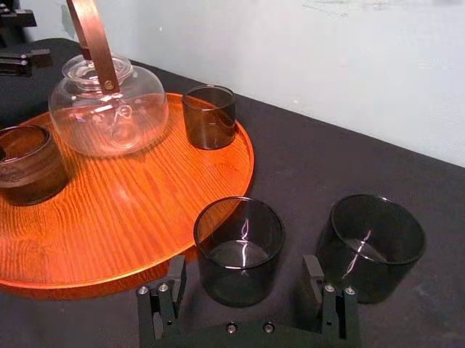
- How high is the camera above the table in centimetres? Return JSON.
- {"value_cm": 21.9}
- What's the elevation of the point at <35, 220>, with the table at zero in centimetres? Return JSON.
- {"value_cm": 0.0}
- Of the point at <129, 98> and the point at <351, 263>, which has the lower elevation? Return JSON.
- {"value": "point at <351, 263>"}
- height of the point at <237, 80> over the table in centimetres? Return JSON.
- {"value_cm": 1.8}
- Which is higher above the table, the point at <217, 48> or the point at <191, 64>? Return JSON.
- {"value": "point at <217, 48>"}
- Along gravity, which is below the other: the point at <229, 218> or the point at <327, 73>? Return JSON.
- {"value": "point at <229, 218>"}
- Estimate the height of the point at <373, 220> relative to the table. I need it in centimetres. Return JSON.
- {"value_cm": 3.2}
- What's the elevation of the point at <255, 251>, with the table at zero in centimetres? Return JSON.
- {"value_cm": 0.0}
